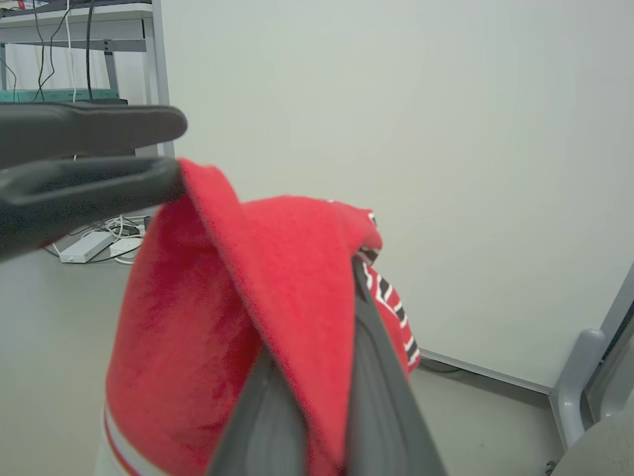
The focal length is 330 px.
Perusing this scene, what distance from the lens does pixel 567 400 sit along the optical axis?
1.971ft

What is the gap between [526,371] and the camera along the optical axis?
64.2cm

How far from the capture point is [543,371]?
0.626 m

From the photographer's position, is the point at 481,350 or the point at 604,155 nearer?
the point at 604,155

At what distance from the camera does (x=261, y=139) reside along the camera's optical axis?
69.1 centimetres

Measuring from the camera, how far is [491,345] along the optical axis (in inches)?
25.65

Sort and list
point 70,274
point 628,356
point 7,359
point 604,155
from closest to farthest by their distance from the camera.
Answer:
1. point 604,155
2. point 628,356
3. point 7,359
4. point 70,274

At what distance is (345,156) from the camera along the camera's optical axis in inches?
24.75

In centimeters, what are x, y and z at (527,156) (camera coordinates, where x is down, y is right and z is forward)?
(-13.2, 34.0, 50.2)

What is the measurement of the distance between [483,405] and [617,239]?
16.90 inches

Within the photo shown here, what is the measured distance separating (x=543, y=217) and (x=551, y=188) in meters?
0.050

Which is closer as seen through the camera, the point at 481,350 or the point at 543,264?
the point at 543,264

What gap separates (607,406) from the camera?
577 millimetres

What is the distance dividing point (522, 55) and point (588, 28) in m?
0.087

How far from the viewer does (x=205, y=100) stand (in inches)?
28.06

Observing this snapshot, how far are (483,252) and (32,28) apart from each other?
1.545 meters

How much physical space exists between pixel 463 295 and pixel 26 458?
84.9 centimetres

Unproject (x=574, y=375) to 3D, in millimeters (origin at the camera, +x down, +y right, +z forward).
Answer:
(271, 505, 598)

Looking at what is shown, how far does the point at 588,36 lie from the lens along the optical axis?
416 millimetres

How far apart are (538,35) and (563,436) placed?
68.2 centimetres

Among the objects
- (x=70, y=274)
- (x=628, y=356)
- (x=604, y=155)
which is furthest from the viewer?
(x=70, y=274)

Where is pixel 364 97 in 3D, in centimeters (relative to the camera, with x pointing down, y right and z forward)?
(-25.2, 8.4, 57.4)

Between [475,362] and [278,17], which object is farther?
[475,362]
